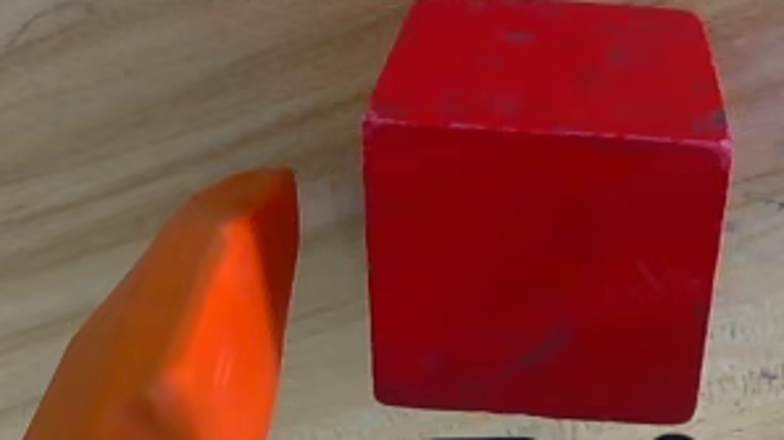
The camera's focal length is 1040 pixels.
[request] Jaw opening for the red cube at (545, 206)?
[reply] Looks like 38 millimeters.
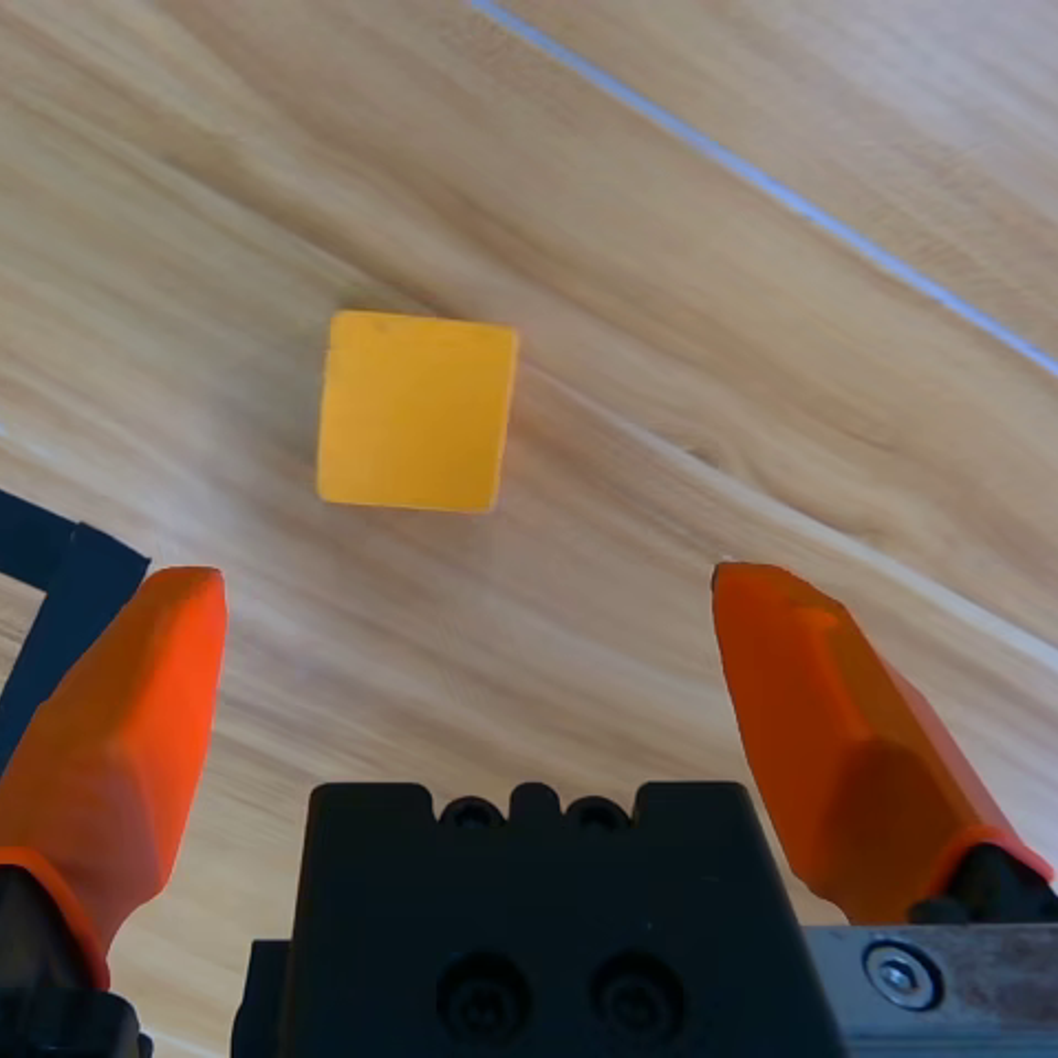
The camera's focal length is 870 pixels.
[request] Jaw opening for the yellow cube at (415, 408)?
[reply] Looks like 39 millimeters.
